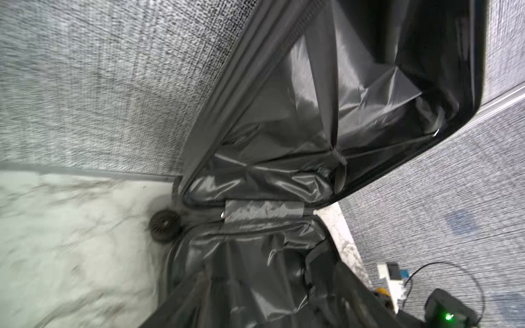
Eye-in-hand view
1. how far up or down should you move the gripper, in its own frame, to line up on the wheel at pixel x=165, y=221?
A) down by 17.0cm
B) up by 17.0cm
A
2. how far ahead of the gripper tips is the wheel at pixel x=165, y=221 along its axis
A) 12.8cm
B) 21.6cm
B
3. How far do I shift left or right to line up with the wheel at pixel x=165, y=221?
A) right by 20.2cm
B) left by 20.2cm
B
